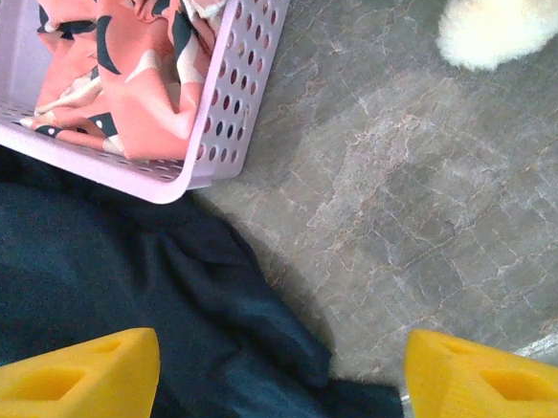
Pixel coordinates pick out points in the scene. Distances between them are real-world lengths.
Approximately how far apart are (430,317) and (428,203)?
0.234ft

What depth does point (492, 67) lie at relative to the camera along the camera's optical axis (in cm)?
20.9

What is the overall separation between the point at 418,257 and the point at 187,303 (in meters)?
0.154

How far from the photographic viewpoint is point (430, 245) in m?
0.229

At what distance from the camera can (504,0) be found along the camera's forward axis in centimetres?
20.1

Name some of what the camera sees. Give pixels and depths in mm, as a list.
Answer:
- lavender basket (231, 105): 208 mm
- pink print garment (116, 76): 190 mm

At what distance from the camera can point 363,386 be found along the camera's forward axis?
9.76 inches

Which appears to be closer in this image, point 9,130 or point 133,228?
point 9,130

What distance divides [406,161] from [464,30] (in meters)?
0.080

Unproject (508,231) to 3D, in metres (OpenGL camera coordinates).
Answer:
(0.133, -0.013, -0.214)

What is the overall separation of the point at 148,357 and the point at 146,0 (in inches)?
7.56

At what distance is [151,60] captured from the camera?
7.37 inches

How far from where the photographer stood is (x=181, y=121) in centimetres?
18.4

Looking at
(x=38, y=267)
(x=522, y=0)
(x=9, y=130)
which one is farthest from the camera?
(x=38, y=267)

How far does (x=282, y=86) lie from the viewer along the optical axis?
0.250m

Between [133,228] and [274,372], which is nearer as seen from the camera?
[274,372]

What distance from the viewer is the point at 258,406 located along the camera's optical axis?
0.245 metres

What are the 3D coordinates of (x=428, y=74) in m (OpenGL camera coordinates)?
(0.089, 0.080, -0.221)
